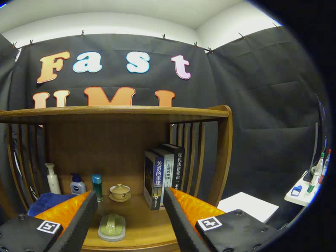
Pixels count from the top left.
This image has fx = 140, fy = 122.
> Need to know the nearer one: the lidded tea bowl at (120, 191) or the wooden shelf at (108, 113).
wooden shelf
> Need to know the nearer one: the blue-and-white bottle at (77, 185) or the point at (185, 201).
point at (185, 201)
> Need to know the nearer one: the teal tube at (97, 187) or the point at (175, 79).
teal tube at (97, 187)
> Need to know the nearer one: the point at (238, 86) or the white pump bottle at (51, 179).
white pump bottle at (51, 179)
> Need to know the nearer one: the point at (154, 234) or the point at (145, 216).
point at (154, 234)
> Where along the depth axis is the point at (39, 172), counting from the camera in m? No need to be exact. Leave out the unit.
0.32
> The point at (200, 148): more than 0.2 meters from the lens or not?
Yes
